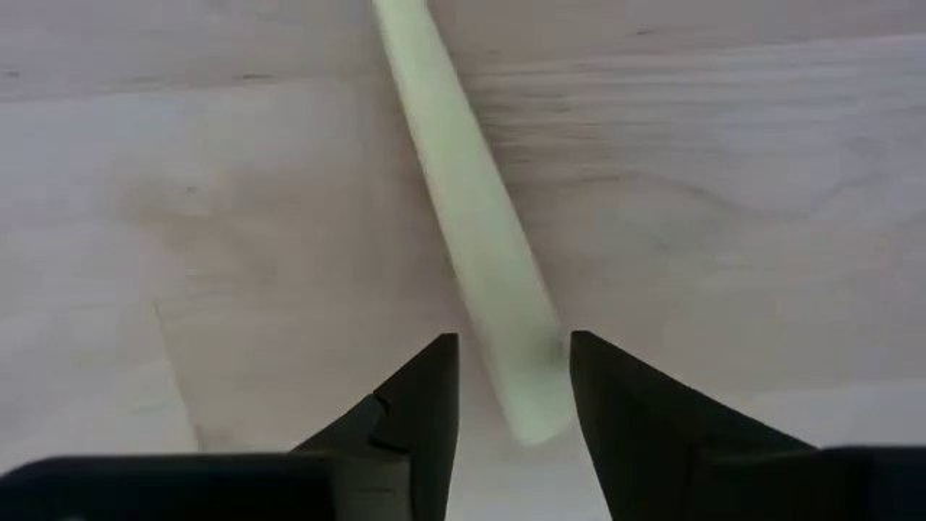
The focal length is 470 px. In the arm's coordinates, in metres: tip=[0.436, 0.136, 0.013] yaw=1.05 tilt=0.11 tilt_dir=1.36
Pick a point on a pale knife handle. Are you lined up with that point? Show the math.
Pale knife handle: at (478, 246)
Spot straight below the gripper: (503, 330)
Offset right in the image ≈ -0.007 m
Offset up in the image ≈ 0.022 m
Image right, in the arm's axes = (cos(yaw), sin(yaw)) = (cos(1.05), sin(1.05)) = (0.498, 0.867)
Image up, in the arm's axes = (-sin(yaw), cos(yaw)) = (-0.867, 0.498)
Move = offset right × image right + offset up × image up = -0.007 × (0.498, 0.867) + 0.022 × (-0.867, 0.498) = (-0.023, 0.005) m
Target = tip + move = (0.436, 0.136) + (-0.023, 0.005) = (0.413, 0.141) m
Distance to move = √((-0.023)² + 0.005²) = 0.024 m
Lined up (within 0.02 m)? 0.024 ≥ 0.02, so no
